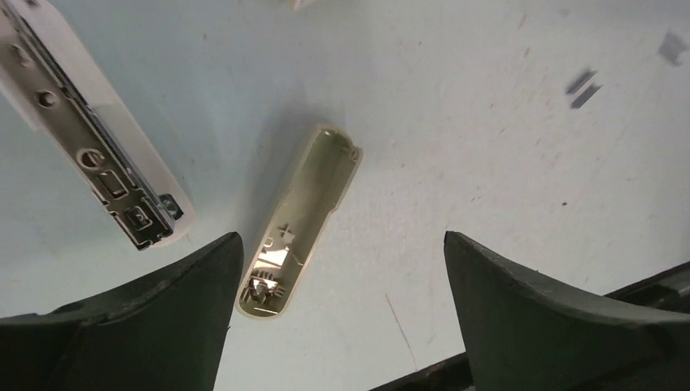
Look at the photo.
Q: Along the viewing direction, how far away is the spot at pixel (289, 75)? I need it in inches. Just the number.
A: 6.7
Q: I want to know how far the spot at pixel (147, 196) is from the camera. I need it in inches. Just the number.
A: 5.2
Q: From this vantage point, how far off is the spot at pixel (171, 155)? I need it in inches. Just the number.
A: 6.3
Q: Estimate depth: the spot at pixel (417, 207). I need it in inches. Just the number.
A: 8.7
